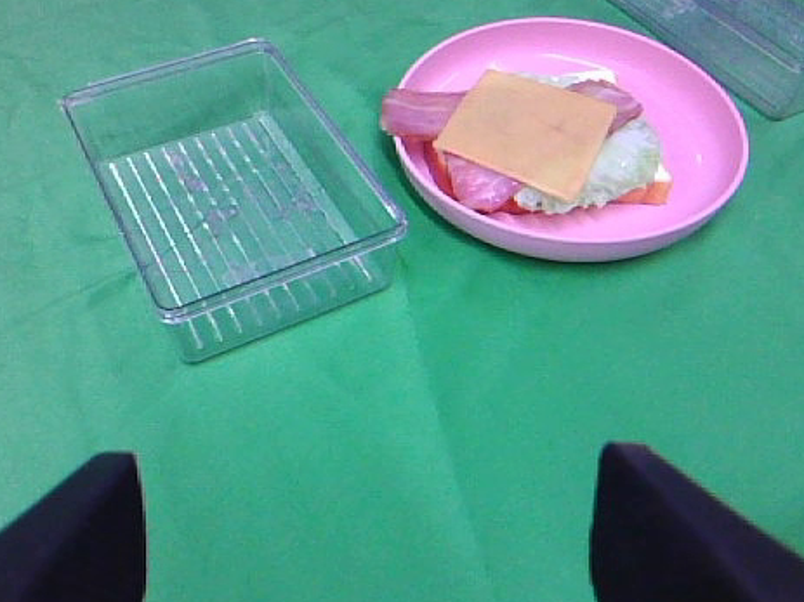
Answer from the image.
With the yellow cheese square as the goal, is the required motion of the plate at 698,122 to the left or to the right in the image?
Left.
Hey, quick question: would the yellow cheese square be narrow enough for the gripper if the fingers open to 0.063 metres? Reply YES or NO.
NO.
